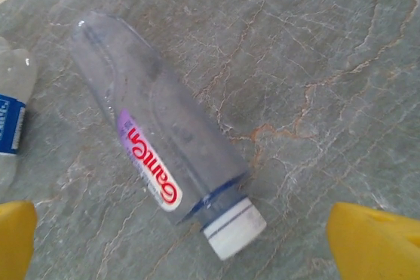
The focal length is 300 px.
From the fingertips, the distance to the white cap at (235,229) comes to 6.9 cm.
